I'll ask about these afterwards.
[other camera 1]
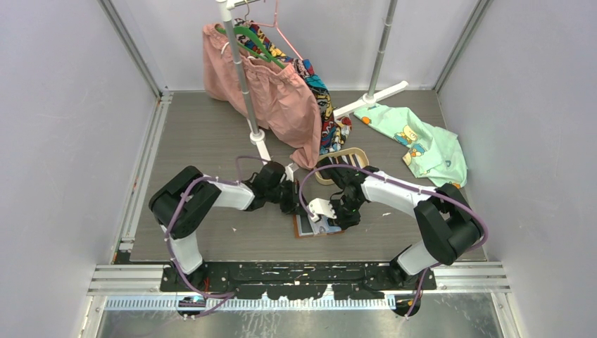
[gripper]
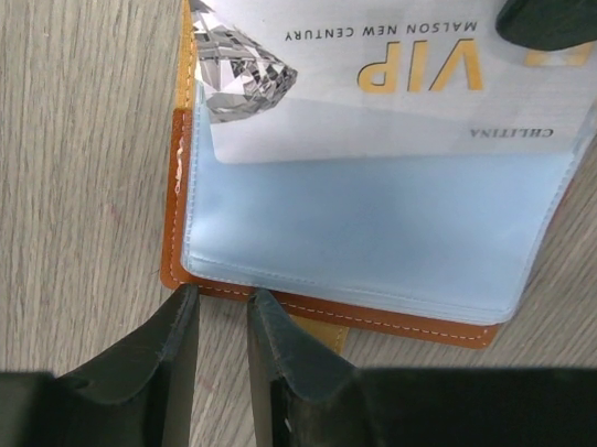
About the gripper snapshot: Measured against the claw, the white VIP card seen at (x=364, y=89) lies right.
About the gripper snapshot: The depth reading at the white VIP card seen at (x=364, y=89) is eleven centimetres.
